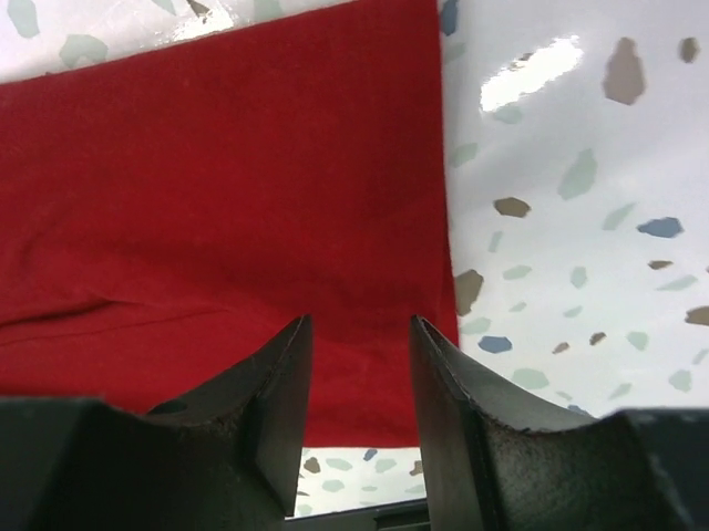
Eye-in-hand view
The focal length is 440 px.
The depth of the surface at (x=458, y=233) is eighteen centimetres.
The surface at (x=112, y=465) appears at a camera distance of four centimetres.
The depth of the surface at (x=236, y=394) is eight centimetres.
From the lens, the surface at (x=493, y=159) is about sixteen centimetres away.
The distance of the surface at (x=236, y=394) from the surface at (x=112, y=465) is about four centimetres.
